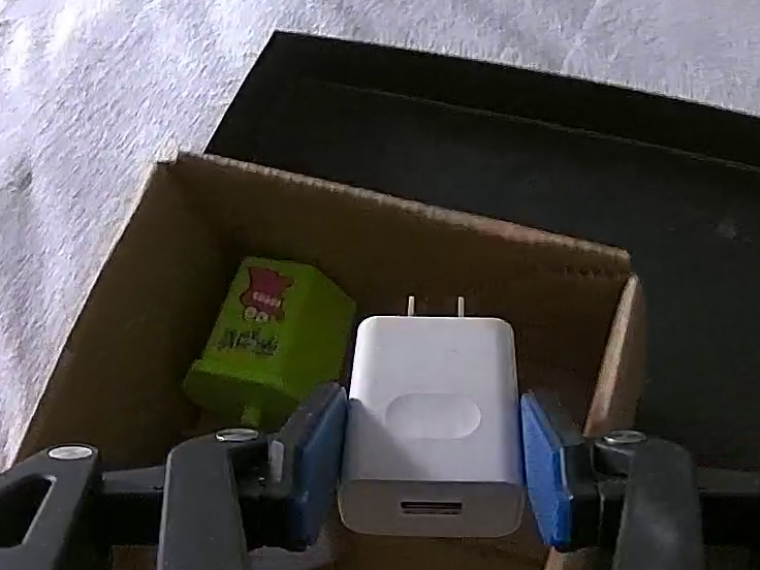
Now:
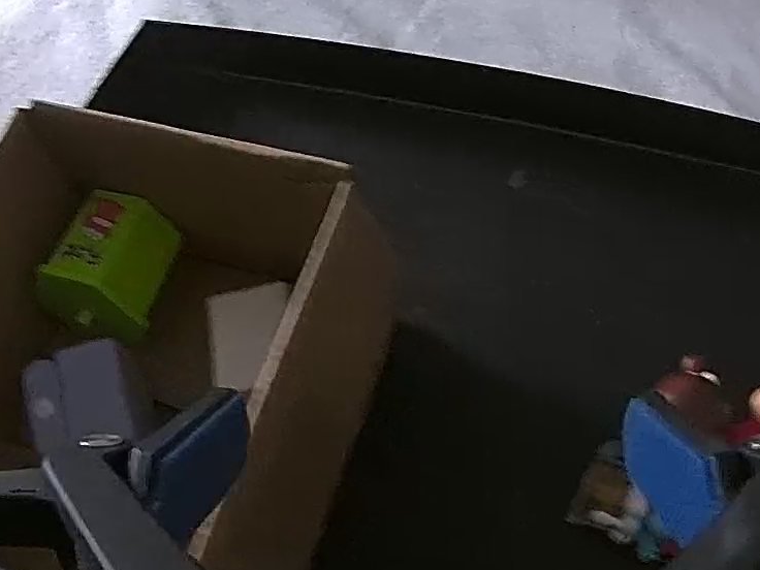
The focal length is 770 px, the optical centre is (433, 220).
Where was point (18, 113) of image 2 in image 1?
[157, 165]
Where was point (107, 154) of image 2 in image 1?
[274, 216]
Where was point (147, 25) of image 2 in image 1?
[275, 36]
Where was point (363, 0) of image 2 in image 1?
[518, 7]
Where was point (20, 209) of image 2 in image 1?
[162, 281]
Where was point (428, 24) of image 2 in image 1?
[596, 38]
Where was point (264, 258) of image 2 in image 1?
hidden
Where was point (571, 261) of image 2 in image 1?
out of view
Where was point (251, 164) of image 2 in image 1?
[491, 244]
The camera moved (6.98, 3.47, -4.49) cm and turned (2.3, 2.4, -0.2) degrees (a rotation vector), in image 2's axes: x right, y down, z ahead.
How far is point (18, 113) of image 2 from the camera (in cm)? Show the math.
Match in image 1: (157, 165)
Lens distortion: too large to triangulate
Depth by eye ≈ 27.8 cm
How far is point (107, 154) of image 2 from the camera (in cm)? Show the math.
Match in image 1: (274, 216)
Lens distortion: too large to triangulate
Depth by eye ≈ 28.5 cm
